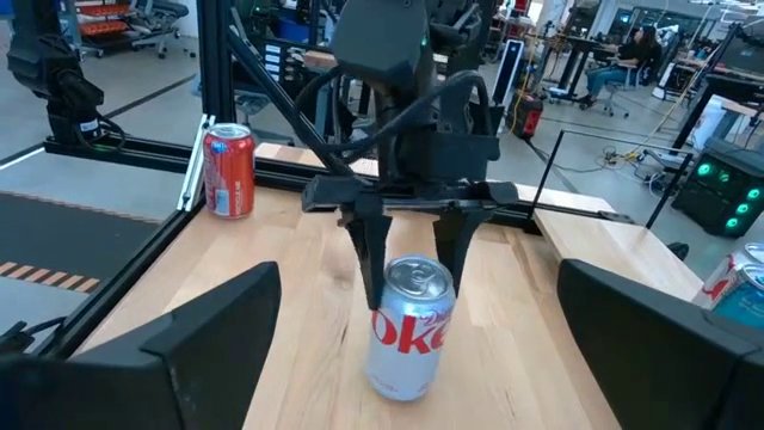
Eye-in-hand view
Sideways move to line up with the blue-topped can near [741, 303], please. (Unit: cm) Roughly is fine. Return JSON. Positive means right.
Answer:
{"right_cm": 25}
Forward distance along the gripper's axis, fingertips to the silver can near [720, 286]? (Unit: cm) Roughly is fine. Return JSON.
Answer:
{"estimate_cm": 18}
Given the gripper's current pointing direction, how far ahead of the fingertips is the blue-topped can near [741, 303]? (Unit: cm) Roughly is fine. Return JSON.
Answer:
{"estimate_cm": 15}
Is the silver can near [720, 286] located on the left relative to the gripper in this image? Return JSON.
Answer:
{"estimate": false}
